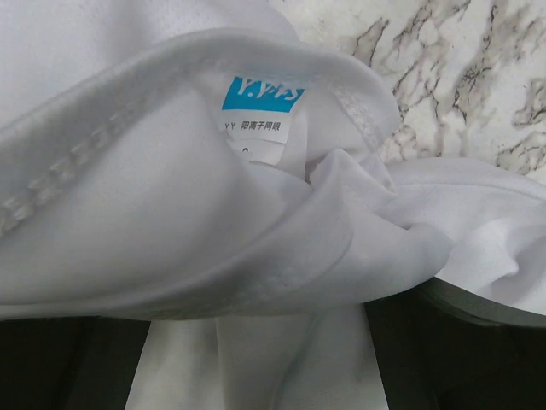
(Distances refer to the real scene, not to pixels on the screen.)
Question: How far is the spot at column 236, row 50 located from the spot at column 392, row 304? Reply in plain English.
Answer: Best guess: 3.5 inches.

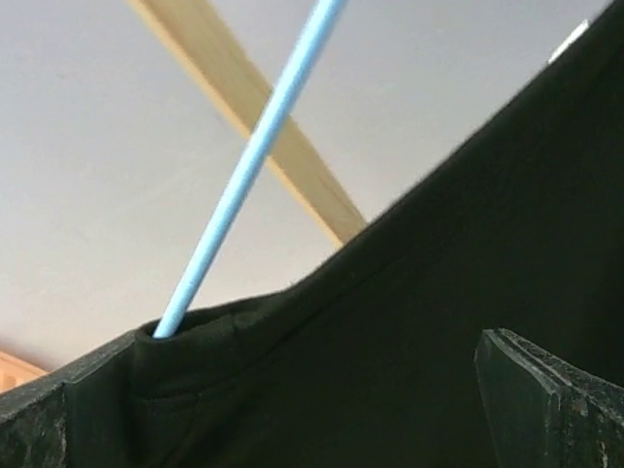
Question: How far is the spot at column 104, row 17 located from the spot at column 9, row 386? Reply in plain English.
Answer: Best guess: 13.3 inches.

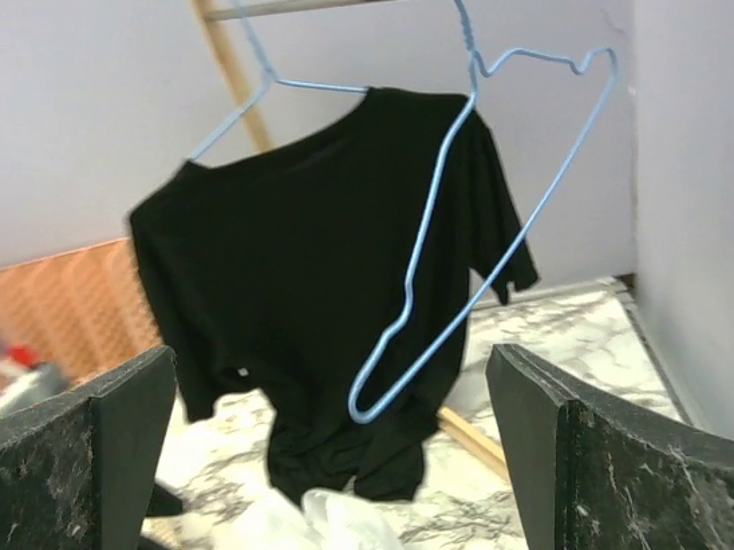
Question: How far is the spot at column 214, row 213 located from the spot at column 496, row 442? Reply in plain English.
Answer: Best guess: 17.1 inches.

